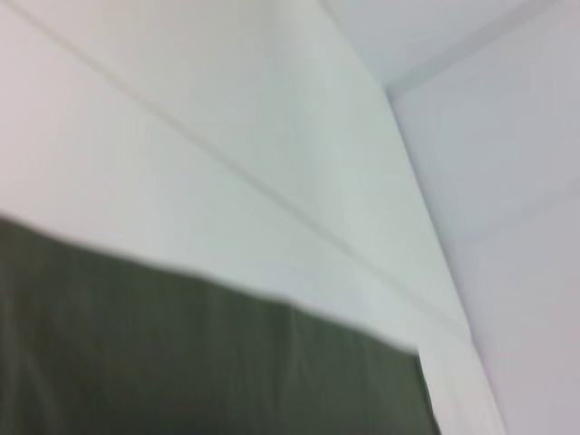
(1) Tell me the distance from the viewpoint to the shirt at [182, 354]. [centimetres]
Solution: 30.6 cm
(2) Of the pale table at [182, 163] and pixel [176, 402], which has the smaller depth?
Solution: pixel [176, 402]
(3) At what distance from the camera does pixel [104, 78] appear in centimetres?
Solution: 35.7 cm
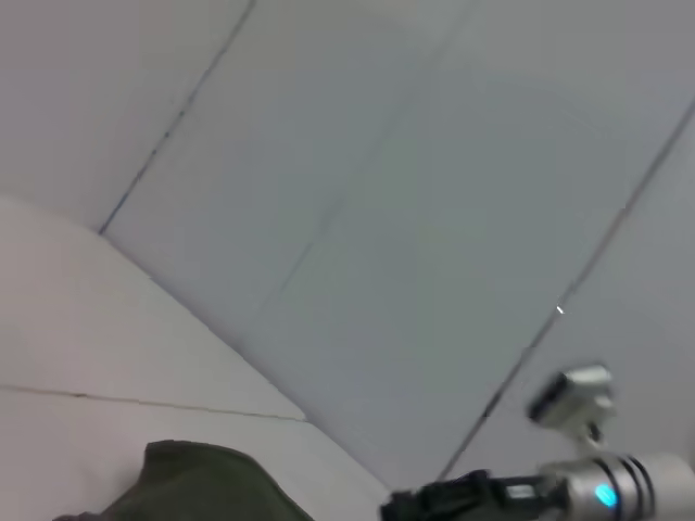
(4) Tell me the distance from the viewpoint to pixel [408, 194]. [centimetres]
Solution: 101.5 cm
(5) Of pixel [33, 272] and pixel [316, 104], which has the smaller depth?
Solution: pixel [33, 272]
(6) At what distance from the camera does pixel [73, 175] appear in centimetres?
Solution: 113.5 cm
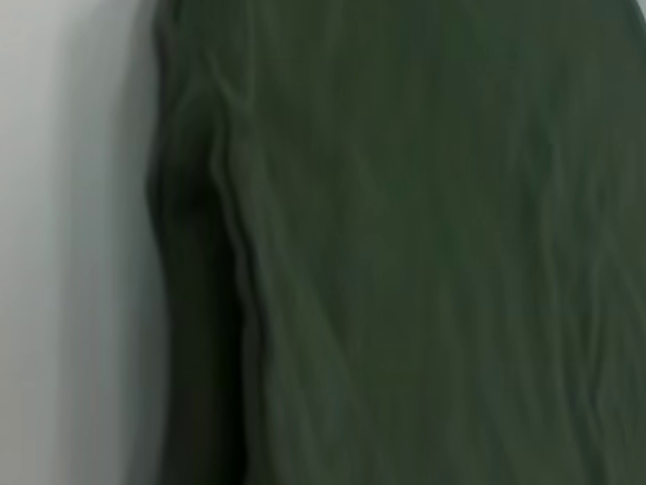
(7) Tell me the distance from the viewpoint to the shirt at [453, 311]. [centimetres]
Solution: 32.6 cm
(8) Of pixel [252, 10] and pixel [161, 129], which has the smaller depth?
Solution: pixel [161, 129]
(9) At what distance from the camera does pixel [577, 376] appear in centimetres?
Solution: 41.3 cm
